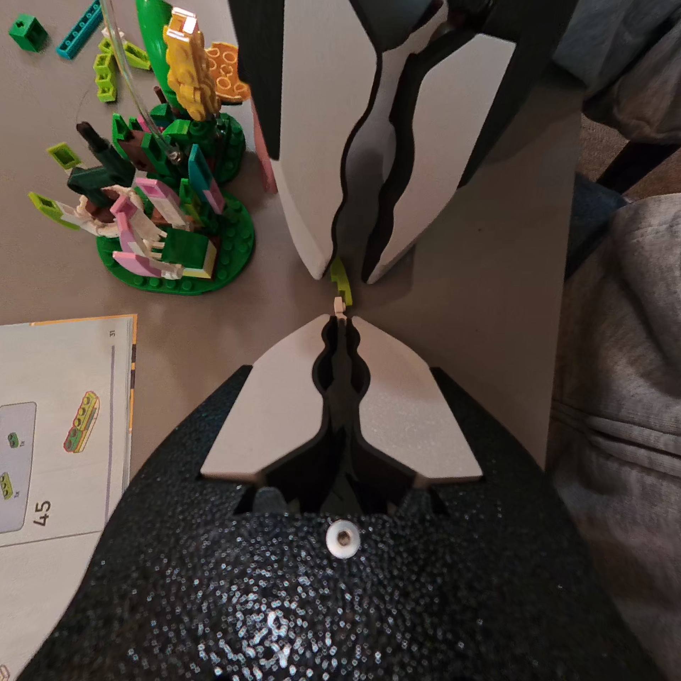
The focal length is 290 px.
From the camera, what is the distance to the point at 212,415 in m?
0.077

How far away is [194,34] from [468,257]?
0.498 feet

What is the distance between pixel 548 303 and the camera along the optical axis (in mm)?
154

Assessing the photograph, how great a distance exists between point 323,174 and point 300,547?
105mm

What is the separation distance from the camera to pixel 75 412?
0.135 meters

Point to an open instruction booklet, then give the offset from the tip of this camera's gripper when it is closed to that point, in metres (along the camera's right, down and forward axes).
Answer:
(62,424), offset (-0.131, 0.049, -0.010)

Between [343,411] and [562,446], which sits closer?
[343,411]

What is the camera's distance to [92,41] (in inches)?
7.04

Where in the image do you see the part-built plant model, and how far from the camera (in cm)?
[176,221], 12.9 cm

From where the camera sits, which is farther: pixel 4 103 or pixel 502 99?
pixel 4 103

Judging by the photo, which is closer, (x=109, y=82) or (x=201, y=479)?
(x=201, y=479)

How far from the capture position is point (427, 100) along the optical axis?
8.8cm

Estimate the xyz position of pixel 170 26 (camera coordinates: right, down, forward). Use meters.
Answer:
(-0.063, -0.117, 0.106)

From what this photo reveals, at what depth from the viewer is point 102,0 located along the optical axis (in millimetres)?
86

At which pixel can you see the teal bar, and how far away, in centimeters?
[79, 31], 17.8 centimeters

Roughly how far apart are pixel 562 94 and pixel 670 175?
55.73 inches

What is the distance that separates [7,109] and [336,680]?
29.4 cm

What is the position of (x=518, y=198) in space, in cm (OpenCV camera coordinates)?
(10.3, -8.3, 16.6)

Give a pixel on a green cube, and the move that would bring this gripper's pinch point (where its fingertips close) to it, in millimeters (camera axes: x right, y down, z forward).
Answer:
(27,35), offset (-185, -171, 25)

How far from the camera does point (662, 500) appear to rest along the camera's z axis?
11.4cm

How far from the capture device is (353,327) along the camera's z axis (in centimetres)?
11.7
